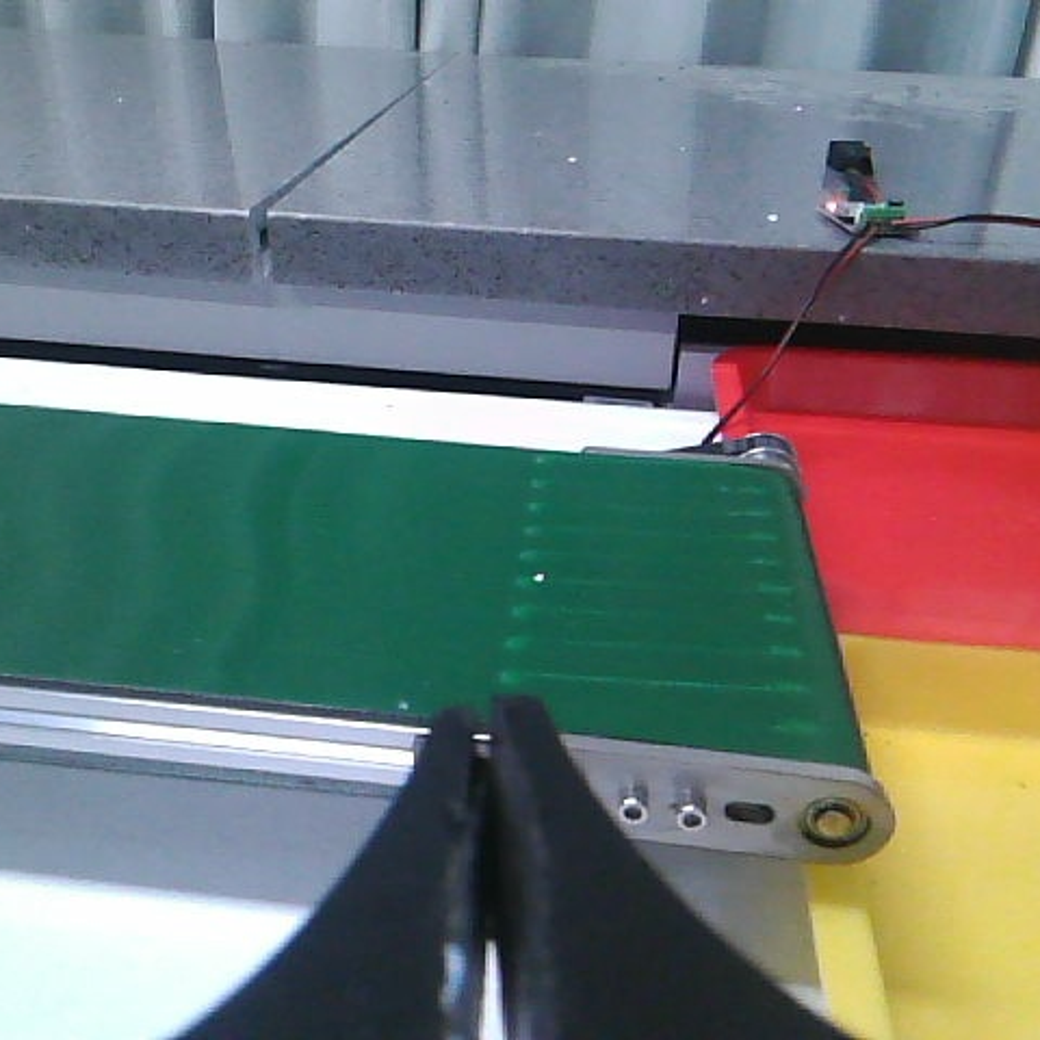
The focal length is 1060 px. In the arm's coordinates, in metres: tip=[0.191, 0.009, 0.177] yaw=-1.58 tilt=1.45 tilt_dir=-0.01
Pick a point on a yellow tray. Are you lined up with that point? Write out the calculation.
Yellow tray: pixel (1017, 908)
Spot straight below the gripper: below the image
Error right in the image ≈ 0.148 m
Error up in the image ≈ 0.125 m
Image right, in the arm's axes = (cos(yaw), sin(yaw)) = (cos(-1.58), sin(-1.58)) = (-0.009, -1.000)
Image up, in the arm's axes = (-sin(yaw), cos(yaw)) = (1.000, -0.009)
Move = error right * image right + error up * image up = 0.148 * (-0.009, -1.000) + 0.125 * (1.000, -0.009) = (0.124, -0.149) m
New position = tip + move = (0.191, 0.009) + (0.124, -0.149) = (0.315, -0.140) m
Distance to move = sqrt(0.124^2 + (-0.149)^2) = 0.194 m
Lined up (within 0.02 m)? 0.194 >= 0.02, so no
